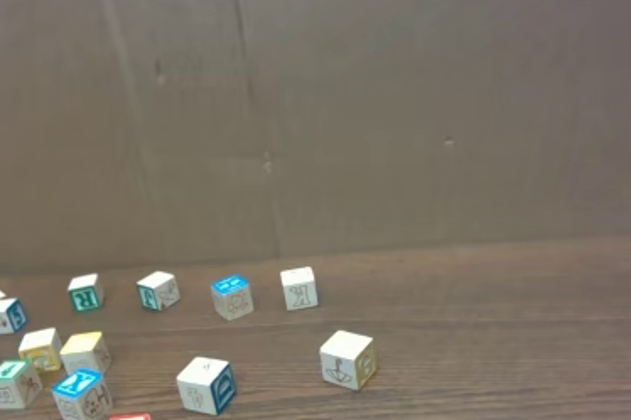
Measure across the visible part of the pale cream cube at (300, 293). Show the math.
Physical span ≈ 3.9 cm
Endpoints: (295, 268), (303, 308)
Span in pixels = sqrt((303 - 295)^2 + (308 - 268)^2) = 41 px
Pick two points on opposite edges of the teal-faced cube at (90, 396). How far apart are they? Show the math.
Physical span ≈ 3.9 cm
Endpoints: (59, 410), (107, 389)
Span in pixels = sqrt((107 - 59)^2 + (410 - 389)^2) = 52 px
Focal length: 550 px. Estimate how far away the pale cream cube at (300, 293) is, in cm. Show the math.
Depth = focal length * physical span / span in pixels = 550 * 3.9 / 41 = 52.3 cm
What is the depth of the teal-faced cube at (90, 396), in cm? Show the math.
Depth = focal length * physical span / span in pixels = 550 * 3.9 / 52 = 41.2 cm
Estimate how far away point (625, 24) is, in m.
0.47
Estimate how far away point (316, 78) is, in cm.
55.3
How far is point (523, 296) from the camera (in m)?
0.47
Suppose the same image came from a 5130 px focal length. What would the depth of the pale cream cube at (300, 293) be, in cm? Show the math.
Depth = focal length * physical span / span in pixels = 5130 * 3.9 / 41 = 488.0 cm
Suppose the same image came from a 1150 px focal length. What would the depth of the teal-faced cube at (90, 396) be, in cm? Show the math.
Depth = focal length * physical span / span in pixels = 1150 * 3.9 / 52 = 86.2 cm
